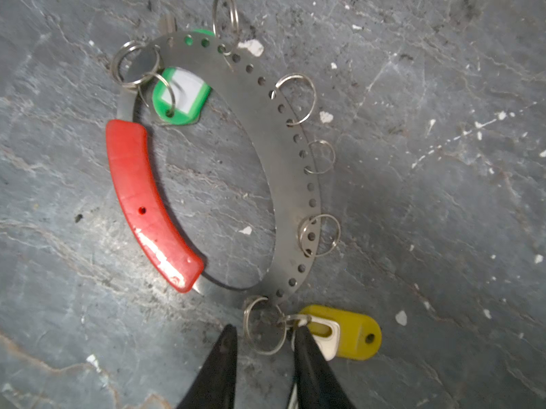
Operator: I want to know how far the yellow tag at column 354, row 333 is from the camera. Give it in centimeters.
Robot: 11.9 centimeters
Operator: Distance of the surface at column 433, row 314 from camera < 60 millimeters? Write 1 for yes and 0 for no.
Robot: 0
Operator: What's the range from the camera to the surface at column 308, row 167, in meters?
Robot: 0.124 meters
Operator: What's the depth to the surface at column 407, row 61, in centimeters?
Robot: 13.6 centimeters
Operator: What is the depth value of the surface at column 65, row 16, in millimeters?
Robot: 107 millimeters
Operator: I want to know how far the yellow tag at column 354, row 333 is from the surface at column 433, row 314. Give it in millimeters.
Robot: 53 millimeters
